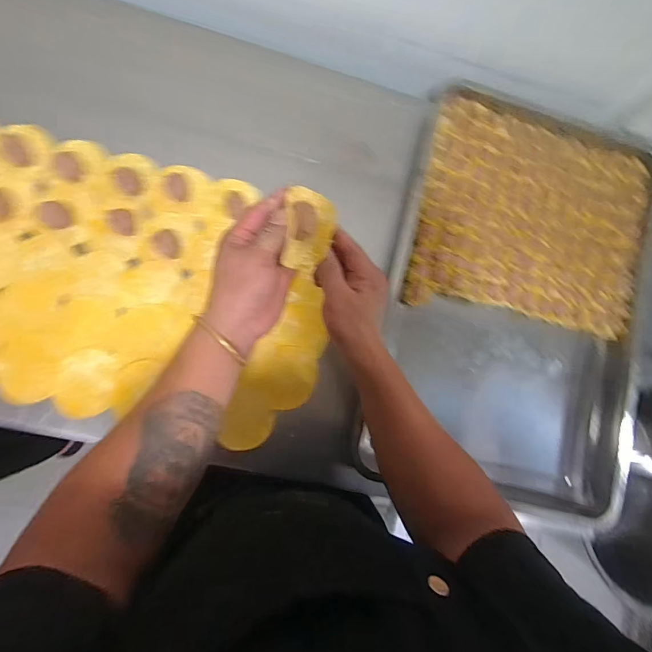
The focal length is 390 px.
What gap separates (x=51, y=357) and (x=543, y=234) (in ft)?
2.331

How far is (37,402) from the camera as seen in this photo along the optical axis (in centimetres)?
53.4

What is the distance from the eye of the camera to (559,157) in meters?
0.582

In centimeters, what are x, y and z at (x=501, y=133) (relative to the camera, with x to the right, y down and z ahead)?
(27.3, -29.8, 57.8)

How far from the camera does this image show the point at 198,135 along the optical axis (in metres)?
0.773

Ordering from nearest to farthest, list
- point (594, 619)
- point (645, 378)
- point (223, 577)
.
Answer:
point (594, 619)
point (223, 577)
point (645, 378)

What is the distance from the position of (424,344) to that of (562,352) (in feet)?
0.720

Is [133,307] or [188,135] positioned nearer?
[133,307]

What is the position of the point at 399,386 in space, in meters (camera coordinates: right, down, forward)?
(0.082, 0.066, 0.432)

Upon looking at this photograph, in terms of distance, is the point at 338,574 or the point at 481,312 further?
the point at 481,312

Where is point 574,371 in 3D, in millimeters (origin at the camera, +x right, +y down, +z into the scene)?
(385, 71, 584)

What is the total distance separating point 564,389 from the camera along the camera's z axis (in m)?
0.586

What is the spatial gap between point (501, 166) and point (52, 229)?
0.642 m

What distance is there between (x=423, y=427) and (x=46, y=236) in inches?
21.49

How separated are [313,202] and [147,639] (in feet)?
1.502

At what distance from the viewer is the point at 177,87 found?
727mm

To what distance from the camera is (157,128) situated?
0.754m

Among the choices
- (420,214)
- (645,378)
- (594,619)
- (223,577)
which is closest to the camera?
(594,619)

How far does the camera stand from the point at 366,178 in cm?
59.0

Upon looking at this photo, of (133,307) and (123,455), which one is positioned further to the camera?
(133,307)

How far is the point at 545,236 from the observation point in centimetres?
57.3

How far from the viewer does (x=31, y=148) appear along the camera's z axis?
557 millimetres

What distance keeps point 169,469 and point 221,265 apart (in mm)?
183
